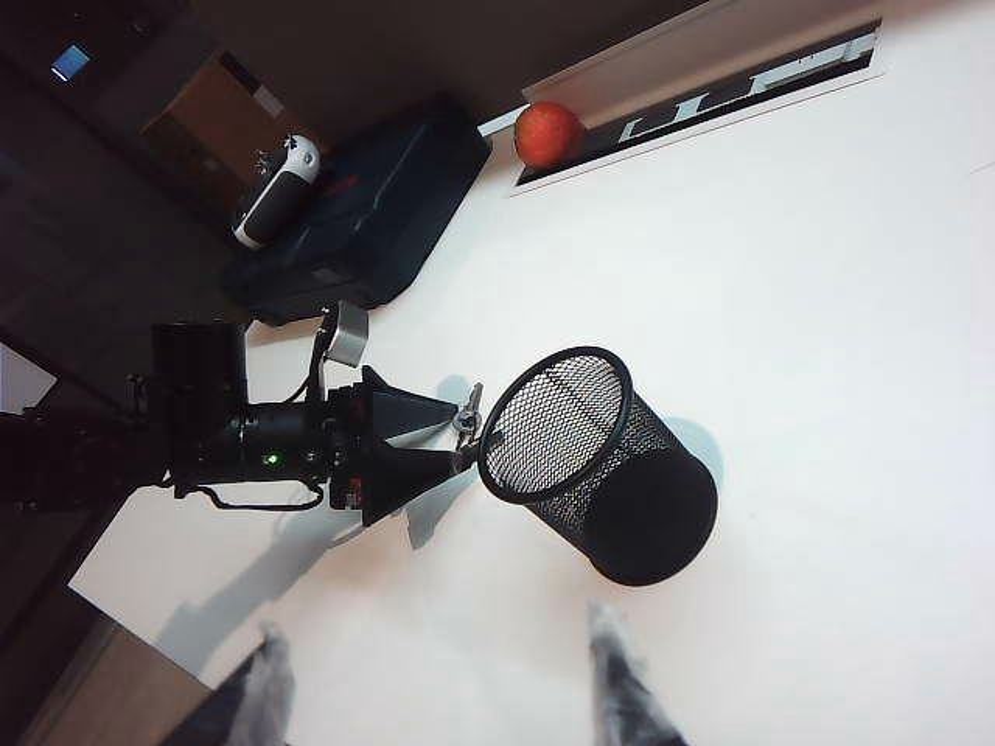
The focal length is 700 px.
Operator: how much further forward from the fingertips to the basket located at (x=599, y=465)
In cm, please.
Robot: 18.4cm
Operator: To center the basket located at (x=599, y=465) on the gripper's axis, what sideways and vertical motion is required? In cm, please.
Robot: Right 4.6cm; down 11.8cm
